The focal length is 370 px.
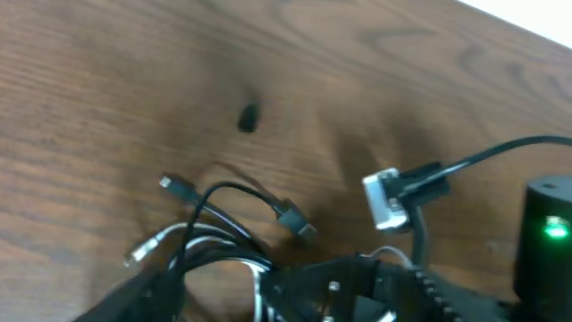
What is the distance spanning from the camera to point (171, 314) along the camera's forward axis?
8.2cm

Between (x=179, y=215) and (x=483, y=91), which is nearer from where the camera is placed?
(x=179, y=215)

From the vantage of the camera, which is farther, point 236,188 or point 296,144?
point 296,144

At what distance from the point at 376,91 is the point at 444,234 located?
15.9 centimetres

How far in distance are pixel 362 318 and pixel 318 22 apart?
28.5 cm

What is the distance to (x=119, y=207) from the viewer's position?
26.1cm

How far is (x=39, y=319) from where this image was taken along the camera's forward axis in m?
0.229

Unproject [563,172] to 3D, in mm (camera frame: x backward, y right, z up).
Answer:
(-468, 357, -15)

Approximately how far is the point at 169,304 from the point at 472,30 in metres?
0.510

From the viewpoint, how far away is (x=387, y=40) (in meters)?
0.405

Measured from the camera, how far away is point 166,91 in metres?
0.295

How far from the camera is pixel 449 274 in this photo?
35.7 cm

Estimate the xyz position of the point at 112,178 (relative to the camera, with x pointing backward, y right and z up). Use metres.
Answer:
(-0.264, -0.124, -0.013)

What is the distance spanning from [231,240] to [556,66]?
0.534 meters

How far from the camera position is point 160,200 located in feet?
0.896

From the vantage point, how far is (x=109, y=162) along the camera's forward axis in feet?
0.874

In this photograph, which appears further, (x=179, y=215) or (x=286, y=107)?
(x=286, y=107)

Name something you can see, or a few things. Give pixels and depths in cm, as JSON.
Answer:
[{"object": "grey connector", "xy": [382, 198], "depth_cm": 24.1}]
